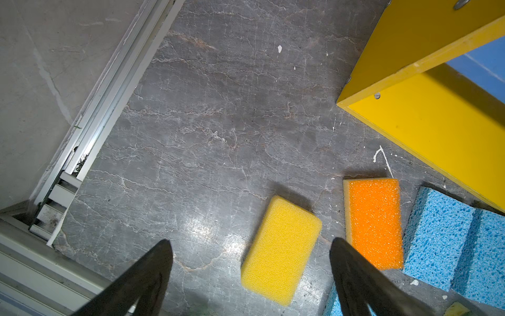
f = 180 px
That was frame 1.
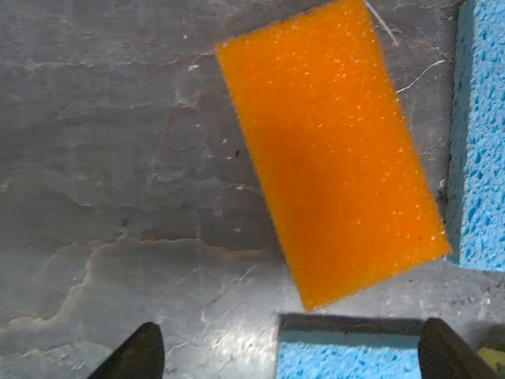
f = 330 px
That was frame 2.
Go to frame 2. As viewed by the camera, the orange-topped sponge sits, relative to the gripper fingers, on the right.
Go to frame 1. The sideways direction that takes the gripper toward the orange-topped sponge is right.
